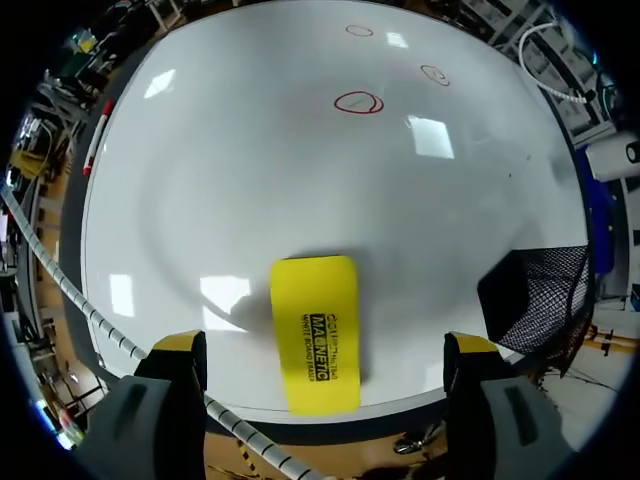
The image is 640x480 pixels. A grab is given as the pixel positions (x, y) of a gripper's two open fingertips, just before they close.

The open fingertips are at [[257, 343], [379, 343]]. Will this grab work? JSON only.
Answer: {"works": true}

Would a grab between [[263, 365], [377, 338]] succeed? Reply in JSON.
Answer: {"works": true}

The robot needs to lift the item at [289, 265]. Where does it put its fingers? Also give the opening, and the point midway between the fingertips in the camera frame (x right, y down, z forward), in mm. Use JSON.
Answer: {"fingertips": [[266, 341], [370, 333]], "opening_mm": 72, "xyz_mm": [-5, 64, 133]}

